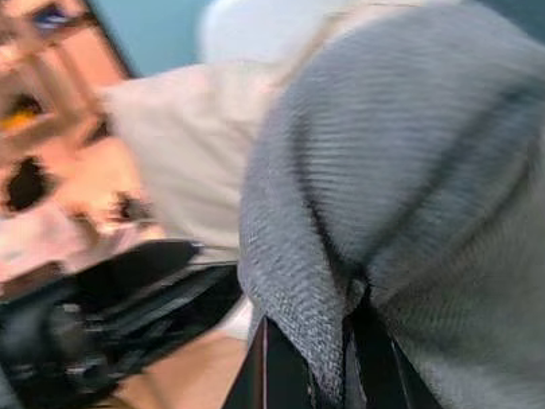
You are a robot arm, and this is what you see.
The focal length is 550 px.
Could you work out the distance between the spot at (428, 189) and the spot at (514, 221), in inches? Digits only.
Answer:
0.9
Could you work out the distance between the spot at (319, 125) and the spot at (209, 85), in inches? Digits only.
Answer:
31.2
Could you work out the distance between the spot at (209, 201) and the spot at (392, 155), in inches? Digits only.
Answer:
29.6
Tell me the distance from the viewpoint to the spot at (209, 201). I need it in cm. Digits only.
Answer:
82.4
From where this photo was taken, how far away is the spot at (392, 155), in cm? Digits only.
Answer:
8.0
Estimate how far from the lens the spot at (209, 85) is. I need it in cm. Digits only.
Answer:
85.1
